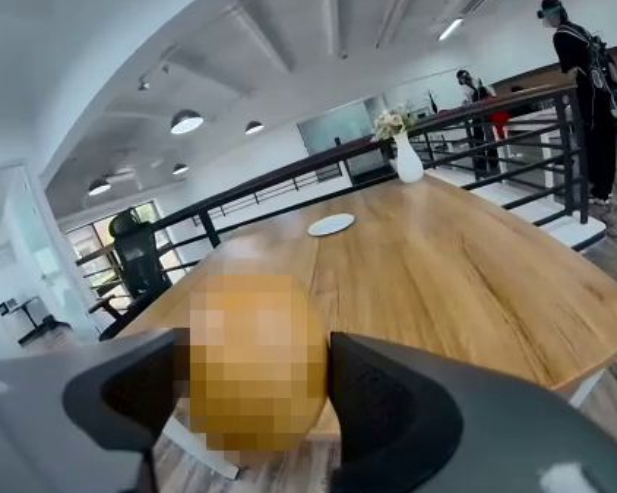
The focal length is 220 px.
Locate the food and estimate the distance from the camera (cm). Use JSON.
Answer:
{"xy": [256, 363], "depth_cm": 8.0}

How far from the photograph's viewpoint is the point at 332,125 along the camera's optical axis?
564.6 cm

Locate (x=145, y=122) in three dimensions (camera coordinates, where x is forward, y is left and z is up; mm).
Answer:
(3982, 3946, 3106)

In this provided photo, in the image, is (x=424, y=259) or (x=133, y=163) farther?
(x=133, y=163)

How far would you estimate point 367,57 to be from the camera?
4.64 meters

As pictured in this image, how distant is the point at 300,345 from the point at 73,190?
6.65m

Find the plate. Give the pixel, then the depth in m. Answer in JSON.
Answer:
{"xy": [331, 226], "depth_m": 0.725}

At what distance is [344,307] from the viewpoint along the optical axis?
14.64 inches

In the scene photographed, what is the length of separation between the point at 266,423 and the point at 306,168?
118.8cm

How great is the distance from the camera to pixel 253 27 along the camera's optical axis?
2715 mm

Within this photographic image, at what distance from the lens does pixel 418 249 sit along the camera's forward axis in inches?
17.73

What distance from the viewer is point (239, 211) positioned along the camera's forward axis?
6.71m

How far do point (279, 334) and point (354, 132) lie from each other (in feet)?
21.42

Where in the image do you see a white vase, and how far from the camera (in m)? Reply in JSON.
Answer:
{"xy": [408, 158], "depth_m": 0.858}

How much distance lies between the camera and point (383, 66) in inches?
185.29

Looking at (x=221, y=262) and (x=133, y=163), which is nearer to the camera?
(x=221, y=262)

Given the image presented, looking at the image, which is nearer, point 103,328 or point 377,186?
point 377,186

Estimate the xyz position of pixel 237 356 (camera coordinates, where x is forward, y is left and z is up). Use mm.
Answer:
(79, 26, -44)

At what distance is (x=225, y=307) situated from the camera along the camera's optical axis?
0.287ft

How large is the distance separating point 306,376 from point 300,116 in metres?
6.52
